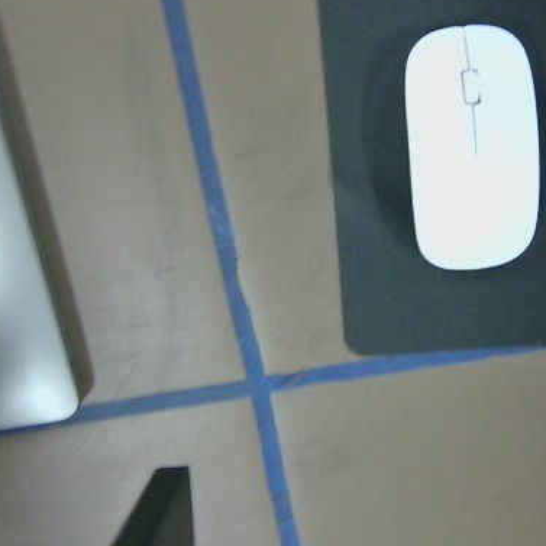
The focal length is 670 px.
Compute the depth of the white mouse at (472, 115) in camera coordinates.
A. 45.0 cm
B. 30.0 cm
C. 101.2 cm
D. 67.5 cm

B.

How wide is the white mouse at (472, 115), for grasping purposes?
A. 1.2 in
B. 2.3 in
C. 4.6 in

B.

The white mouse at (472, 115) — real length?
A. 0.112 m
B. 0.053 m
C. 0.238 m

A.

